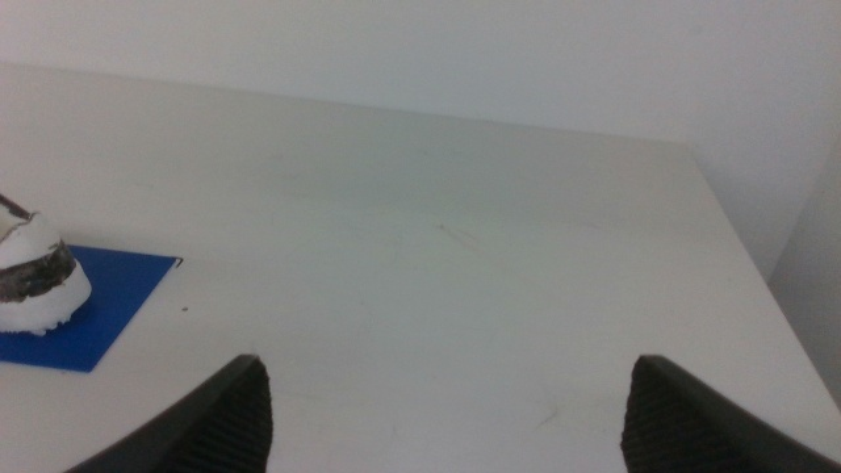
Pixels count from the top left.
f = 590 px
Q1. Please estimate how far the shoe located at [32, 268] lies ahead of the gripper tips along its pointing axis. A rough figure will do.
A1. about 18 cm

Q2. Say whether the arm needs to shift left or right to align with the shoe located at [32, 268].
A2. left

